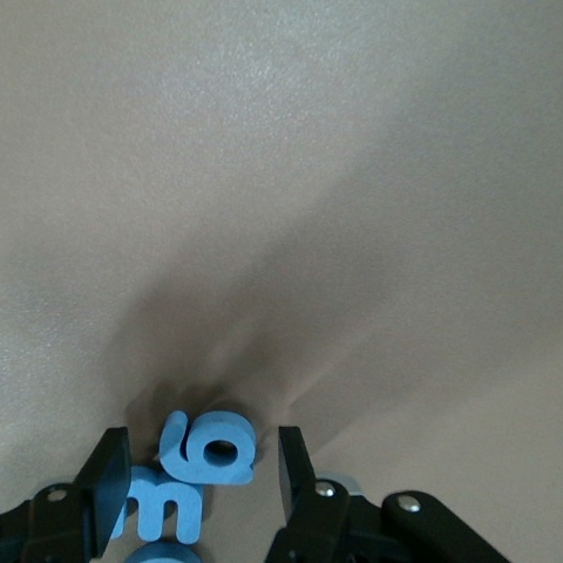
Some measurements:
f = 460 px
How wide is the blue letter near (208,468), so I know how far to open the claw? Report lengths in metres. Answer in JSON.
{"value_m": 0.032}
Tell me how far into the scene the blue letter near (208,468) sits, measured from the camera. Report lengths in metres. Answer in JSON.
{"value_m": 0.153}
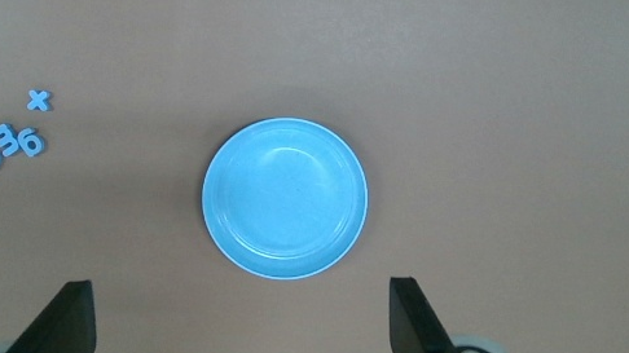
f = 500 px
How wide is the blue plate near (285,188), so I know how far to open the claw? Report lengths in metres. Answer in JSON.
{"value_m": 0.197}
Tell me how far into the scene the blue plate near (285,188) sits, measured from the camera. Report lengths in metres. Answer in JSON.
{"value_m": 0.618}
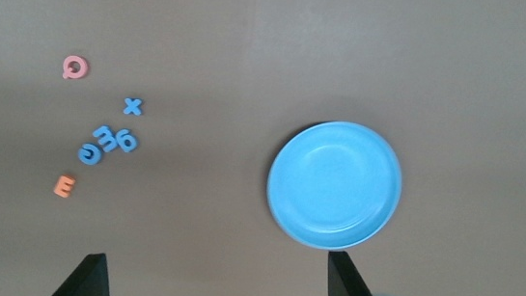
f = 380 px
Tell me how far into the scene the blue plate near (335,174) sits, measured from the camera. Report lengths in metres. Answer in JSON.
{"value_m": 0.575}
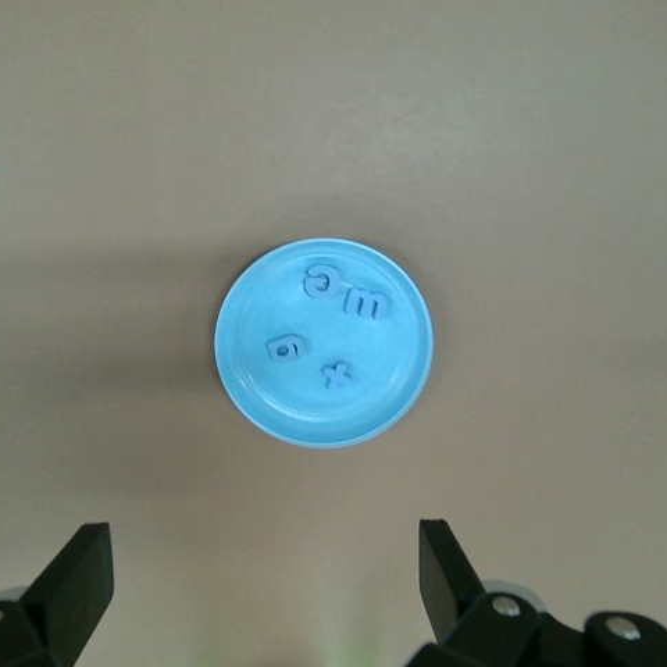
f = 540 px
Tell me how far into the scene the blue plate near (323,336) sits, measured from the camera. Report lengths in metres. Answer in JSON.
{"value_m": 0.510}
